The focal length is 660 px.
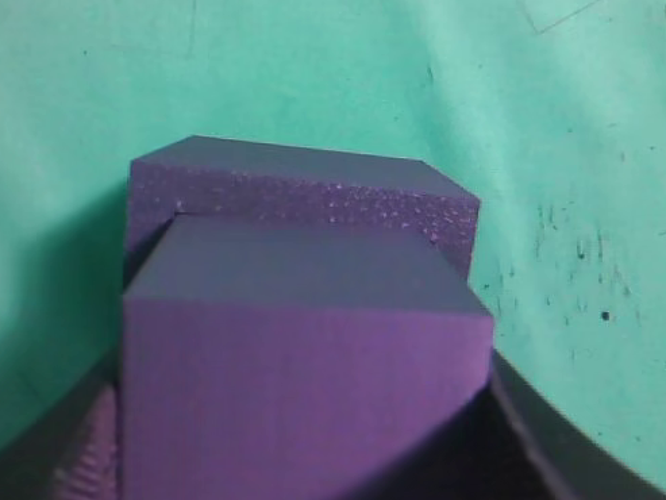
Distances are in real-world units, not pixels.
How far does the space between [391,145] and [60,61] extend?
0.378 feet

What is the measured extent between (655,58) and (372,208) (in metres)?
0.131

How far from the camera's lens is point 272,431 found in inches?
3.90

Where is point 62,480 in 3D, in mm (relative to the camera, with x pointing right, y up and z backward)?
(-32, -27, -79)

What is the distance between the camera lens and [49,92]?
8.60 inches

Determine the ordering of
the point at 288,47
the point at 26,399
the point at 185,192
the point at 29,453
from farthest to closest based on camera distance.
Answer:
the point at 26,399
the point at 288,47
the point at 185,192
the point at 29,453

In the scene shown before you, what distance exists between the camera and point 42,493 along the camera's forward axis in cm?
7.4

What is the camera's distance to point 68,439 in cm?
8.5

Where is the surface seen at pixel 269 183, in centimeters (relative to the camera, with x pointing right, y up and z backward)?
(-1.4, 1.5, -14.5)

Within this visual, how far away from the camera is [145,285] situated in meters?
0.098

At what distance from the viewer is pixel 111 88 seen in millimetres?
218

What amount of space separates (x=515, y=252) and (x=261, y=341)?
0.518 ft

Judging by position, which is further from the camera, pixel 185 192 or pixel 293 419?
pixel 185 192

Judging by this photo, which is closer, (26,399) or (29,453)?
(29,453)

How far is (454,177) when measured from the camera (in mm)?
228

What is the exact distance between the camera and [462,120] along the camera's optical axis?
223 millimetres

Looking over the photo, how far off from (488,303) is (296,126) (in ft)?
0.302

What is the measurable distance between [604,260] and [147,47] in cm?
17.2

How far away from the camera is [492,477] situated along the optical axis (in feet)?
0.329

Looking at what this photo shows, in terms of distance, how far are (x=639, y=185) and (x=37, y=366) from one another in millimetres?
221

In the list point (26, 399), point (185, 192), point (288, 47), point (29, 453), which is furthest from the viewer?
point (26, 399)

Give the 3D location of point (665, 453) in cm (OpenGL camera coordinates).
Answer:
(12.0, -7.3, -25.4)
